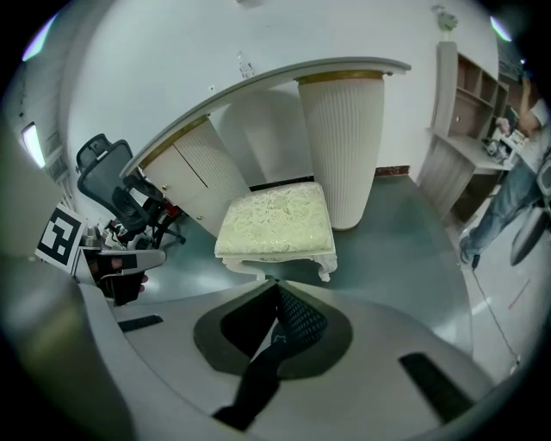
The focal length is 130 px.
**Question:** How far is the surface at (376,146) from me, looking through this camera? Report lengths in m. Reply in plain English.
**Answer:** About 0.341 m.

**Question:** dist the stool @ (275,220) to the surface at (242,214)? Report lengths in m. Reply in plain English.
**Answer:** roughly 0.120 m

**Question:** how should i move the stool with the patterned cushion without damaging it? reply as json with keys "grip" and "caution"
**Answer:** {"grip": "hold it firmly by the frame under the cushion", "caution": "lift it rather than dragging it, so the carved legs don't get scraped"}

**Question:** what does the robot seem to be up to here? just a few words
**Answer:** maybe approaching the cushioned stool

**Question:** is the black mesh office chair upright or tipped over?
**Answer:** upright

